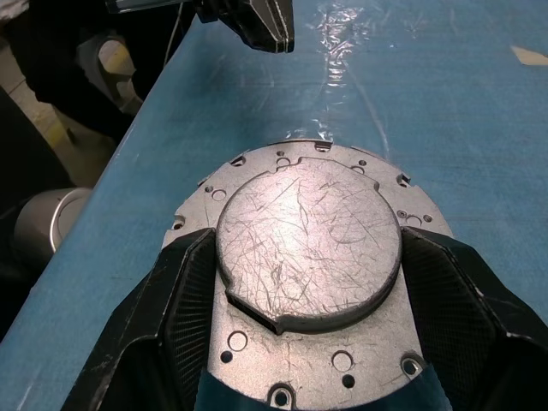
Comparing how far the surface at [462, 202] and the surface at [378, 357] are from the camera, the nearer is the surface at [378, 357].
Out of the surface at [17, 383] and the surface at [370, 320], the one further from the camera is the surface at [17, 383].
The camera sees the surface at [312, 27] at a depth of 12.1 inches.
The segment joining the surface at [391, 287] and the surface at [378, 357] has a length of 0.7 inches.
The depth at the surface at [335, 336] is 3.3 inches.
Measured point to point, the surface at [462, 202] and the surface at [312, 27] are 8.6 inches apart.
The surface at [391, 287] has a depth from the camera of 3.5 inches.
The straight-line distance between the surface at [370, 320] and the surface at [335, 336] is 0.4 inches.
